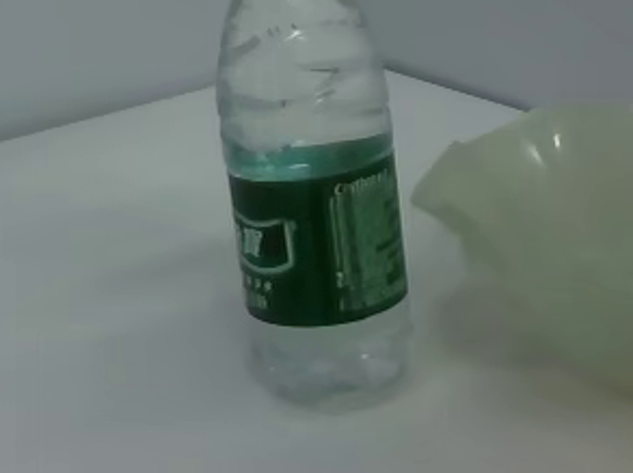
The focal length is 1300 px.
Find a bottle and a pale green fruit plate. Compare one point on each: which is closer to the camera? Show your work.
Bottle: at (301, 72), depth ≈ 42.9 cm
Pale green fruit plate: at (580, 206), depth ≈ 55.4 cm
Depths: 42.9 < 55.4
Answer: bottle
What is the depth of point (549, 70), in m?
0.744
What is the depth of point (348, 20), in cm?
43.4
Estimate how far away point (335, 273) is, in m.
0.444
